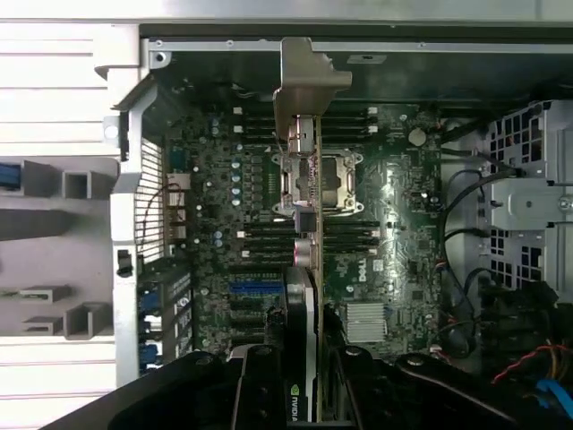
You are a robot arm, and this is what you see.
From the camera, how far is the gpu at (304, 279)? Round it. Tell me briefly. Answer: About 14 cm from the camera.
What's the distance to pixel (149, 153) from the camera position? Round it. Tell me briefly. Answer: Somewhere near 32 cm.
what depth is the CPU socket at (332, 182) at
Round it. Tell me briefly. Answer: About 40 cm from the camera.
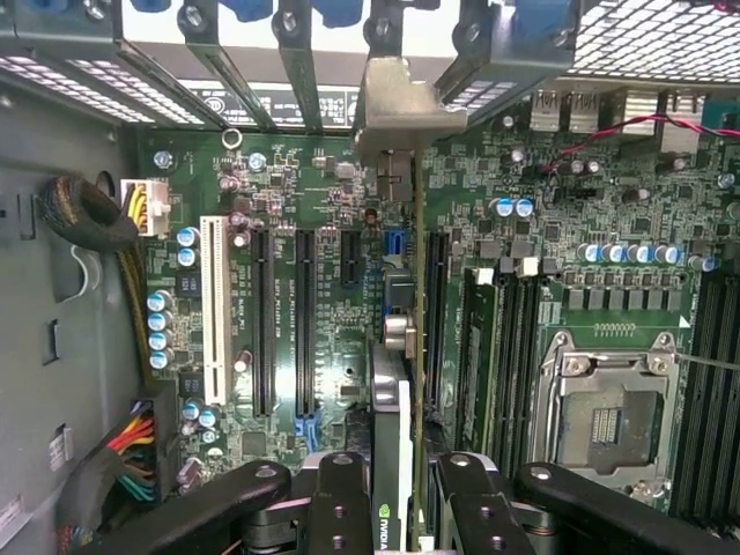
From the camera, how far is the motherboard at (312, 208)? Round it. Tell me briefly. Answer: About 21 cm from the camera.
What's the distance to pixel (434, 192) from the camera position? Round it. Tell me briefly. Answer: Somewhere near 21 cm.
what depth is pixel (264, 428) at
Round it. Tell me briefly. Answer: About 23 cm from the camera.
